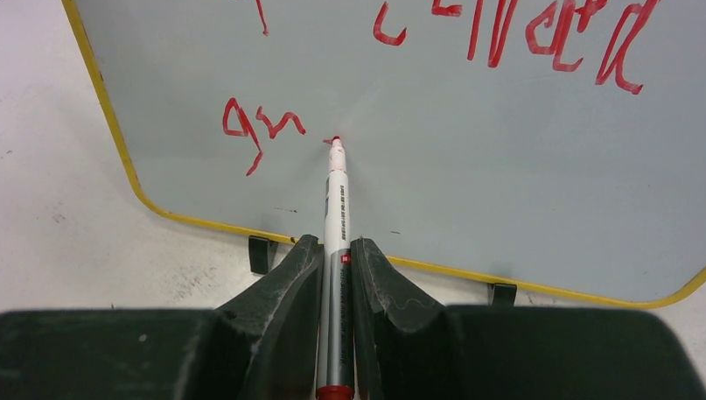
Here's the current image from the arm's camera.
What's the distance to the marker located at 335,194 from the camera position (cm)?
16.0cm
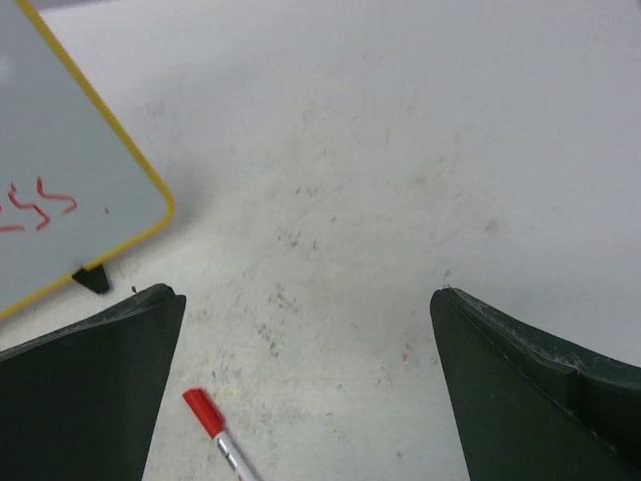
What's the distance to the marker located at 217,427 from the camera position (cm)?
32.4cm
